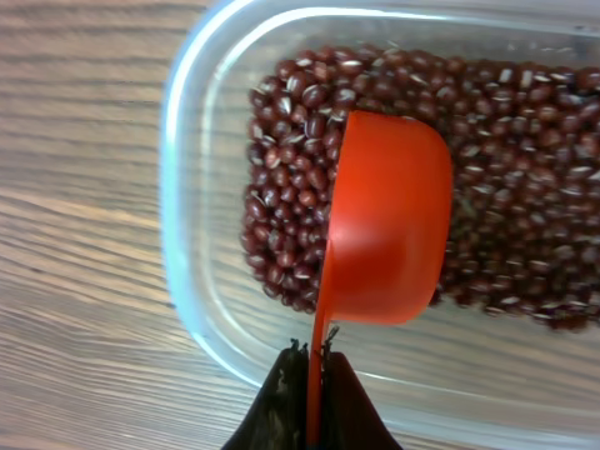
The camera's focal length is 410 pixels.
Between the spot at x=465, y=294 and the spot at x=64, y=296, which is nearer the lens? Going with the spot at x=465, y=294.
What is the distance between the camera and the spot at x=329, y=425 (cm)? 6.7cm, roughly.
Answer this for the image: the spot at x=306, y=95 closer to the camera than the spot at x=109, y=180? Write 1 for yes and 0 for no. 1
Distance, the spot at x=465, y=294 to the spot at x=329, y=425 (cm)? They're about 10.0cm apart.
